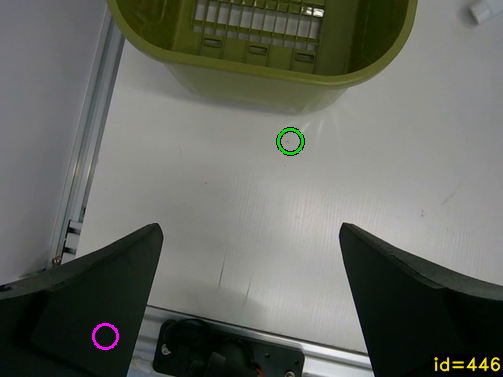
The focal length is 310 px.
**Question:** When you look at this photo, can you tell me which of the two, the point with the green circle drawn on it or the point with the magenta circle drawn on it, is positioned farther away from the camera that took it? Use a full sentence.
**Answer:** Checking the point with the green circle drawn on it against the point with the magenta circle drawn on it, the farther from the camera turns out to be the point with the green circle drawn on it.

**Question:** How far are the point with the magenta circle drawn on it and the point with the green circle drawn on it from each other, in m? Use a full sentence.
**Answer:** The segment joining the point with the magenta circle drawn on it and the point with the green circle drawn on it has a length of 0.369 m.

